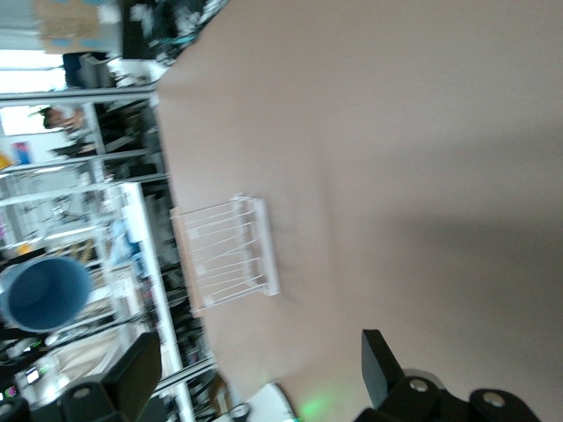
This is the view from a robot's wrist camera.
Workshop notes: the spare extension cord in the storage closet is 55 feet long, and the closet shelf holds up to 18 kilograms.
<question>What's the z-distance of the point at column 241, row 149 from the camera? Roughly is fine.</question>
<answer>31 in.</answer>
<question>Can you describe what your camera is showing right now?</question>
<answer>A white wire rack sits on a plain pinkish-beige surface, with a cluttered workspace along the left side and dark gripper parts at the bottom of the view.</answer>
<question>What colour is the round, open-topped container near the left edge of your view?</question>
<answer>Blue</answer>
<question>Depth estimate for the point at column 150, row 36, please. Roughly is fine.</question>
<answer>40 in.</answer>
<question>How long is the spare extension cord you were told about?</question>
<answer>The spare extension cord is 55 feet long.</answer>
<question>Compute the depth of the point at column 248, row 61 in camera coordinates. Roughly is fine.</question>
<answer>27 in.</answer>
